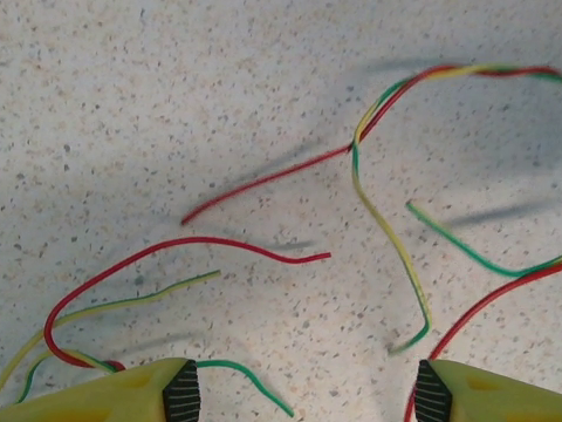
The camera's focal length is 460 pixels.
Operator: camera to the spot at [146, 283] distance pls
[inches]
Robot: 8.9
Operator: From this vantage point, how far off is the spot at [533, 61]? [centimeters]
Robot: 32.0
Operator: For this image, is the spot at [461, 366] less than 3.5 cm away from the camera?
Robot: no
